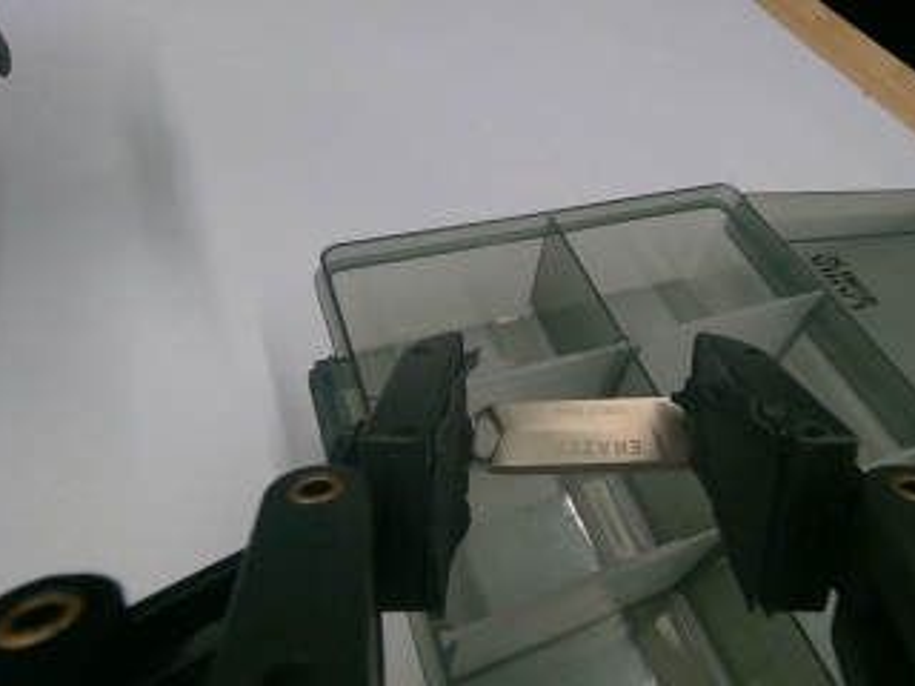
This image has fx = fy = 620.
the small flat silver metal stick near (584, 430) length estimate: 2.8 cm
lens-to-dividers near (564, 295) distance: 17.8 cm
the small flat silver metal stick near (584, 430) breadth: 1.0 cm
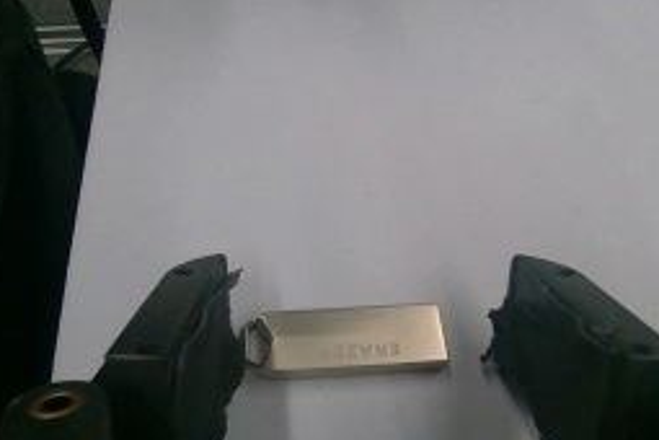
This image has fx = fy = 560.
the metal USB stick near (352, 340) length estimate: 3.7 cm
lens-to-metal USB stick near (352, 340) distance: 10.8 cm
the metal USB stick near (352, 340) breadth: 1.2 cm
